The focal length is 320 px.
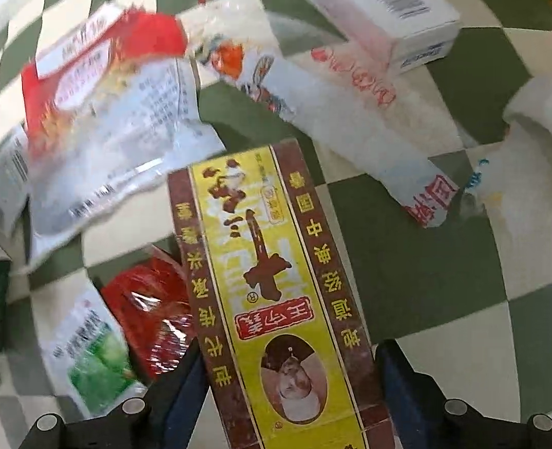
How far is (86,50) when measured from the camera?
18.5 cm

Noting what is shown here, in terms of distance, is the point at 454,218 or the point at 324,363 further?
the point at 454,218

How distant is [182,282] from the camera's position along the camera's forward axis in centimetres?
14.0

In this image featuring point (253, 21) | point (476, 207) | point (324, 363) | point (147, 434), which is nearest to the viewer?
point (147, 434)

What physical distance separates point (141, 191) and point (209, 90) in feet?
0.21

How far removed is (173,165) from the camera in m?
0.15

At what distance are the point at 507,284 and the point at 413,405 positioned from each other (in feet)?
0.28

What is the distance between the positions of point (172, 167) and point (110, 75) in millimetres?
91

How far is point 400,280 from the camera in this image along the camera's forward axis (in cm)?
12.4

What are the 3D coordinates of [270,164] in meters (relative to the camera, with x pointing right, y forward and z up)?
(-0.002, 0.119, 0.023)

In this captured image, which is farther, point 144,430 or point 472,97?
point 472,97

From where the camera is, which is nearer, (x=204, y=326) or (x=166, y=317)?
(x=204, y=326)

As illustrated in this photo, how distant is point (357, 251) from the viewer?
0.13 m

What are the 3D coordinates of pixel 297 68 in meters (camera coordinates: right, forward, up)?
(0.009, 0.147, 0.079)

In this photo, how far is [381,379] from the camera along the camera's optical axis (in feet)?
0.29

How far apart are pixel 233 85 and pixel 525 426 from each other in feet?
0.59

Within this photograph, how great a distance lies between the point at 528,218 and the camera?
0.375 feet

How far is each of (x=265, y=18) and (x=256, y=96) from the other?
0.187ft

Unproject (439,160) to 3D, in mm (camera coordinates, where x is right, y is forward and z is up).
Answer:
(72, 127, 30)

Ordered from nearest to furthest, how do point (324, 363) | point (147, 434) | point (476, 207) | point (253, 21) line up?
point (147, 434) < point (324, 363) < point (476, 207) < point (253, 21)

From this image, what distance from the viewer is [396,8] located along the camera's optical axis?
0.382 feet

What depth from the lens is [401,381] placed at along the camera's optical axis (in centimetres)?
7.5

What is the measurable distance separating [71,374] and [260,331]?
148 mm
